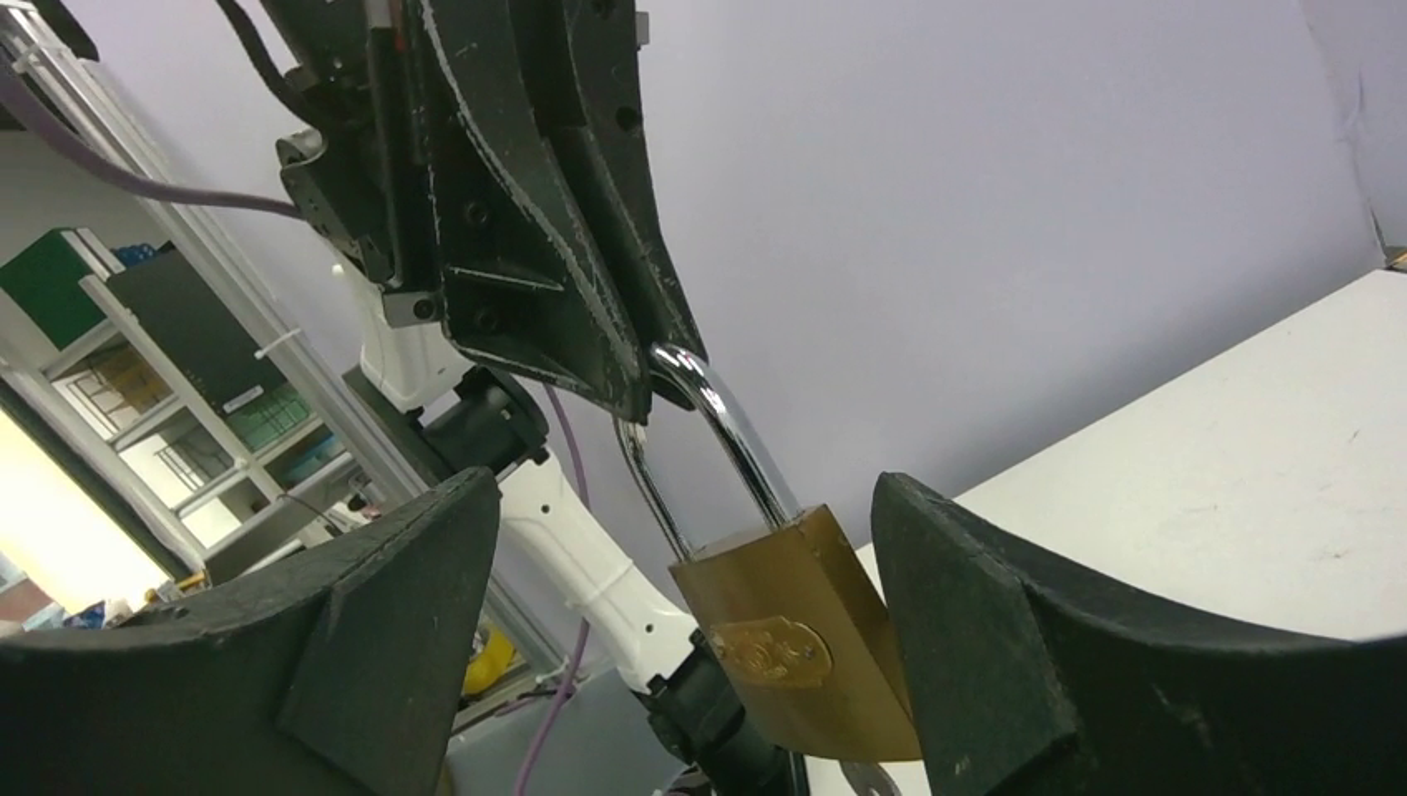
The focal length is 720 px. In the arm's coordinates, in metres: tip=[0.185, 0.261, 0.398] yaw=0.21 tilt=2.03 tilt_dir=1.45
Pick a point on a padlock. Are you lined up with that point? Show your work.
Padlock: pixel (783, 601)
Where the gripper would land if it went straight down: (725, 543)
Offset right in the image ≈ 0.007 m
Offset up in the image ≈ -0.013 m
Image right, in the arm's axes = (cos(yaw), sin(yaw)) = (cos(0.21), sin(0.21)) = (0.978, 0.208)
Image up, in the arm's axes = (-sin(yaw), cos(yaw)) = (-0.208, 0.978)
Move = offset right × image right + offset up × image up = 0.007 × (0.978, 0.208) + (-0.013) × (-0.208, 0.978) = (0.010, -0.011) m
Target = tip + move = (0.185, 0.261) + (0.010, -0.011) = (0.195, 0.250) m
Length of the move = √(0.010² + (-0.011)²) = 0.015 m
Lined up (within 0.02 m)? 0.015 < 0.02, so yes
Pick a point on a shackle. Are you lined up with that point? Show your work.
Shackle: pixel (681, 365)
Where the gripper would land if it went straight down: (725, 543)
Offset right in the image ≈ 0.011 m (measured in the arm's xy plane; from this camera angle, the point appears left of the landing spot)
Offset up in the image ≈ 0.018 m
Image right, in the arm's axes = (cos(yaw), sin(yaw)) = (cos(0.21), sin(0.21)) = (0.978, 0.208)
Image up, in the arm's axes = (-sin(yaw), cos(yaw)) = (-0.208, 0.978)
Move = offset right × image right + offset up × image up = 0.011 × (0.978, 0.208) + 0.018 × (-0.208, 0.978) = (0.007, 0.020) m
Target = tip + move = (0.185, 0.261) + (0.007, 0.020) = (0.192, 0.281) m
Length of the move = √(0.007² + 0.020²) = 0.021 m
Lined up (within 0.02 m)? 0.021 ≥ 0.02, so no
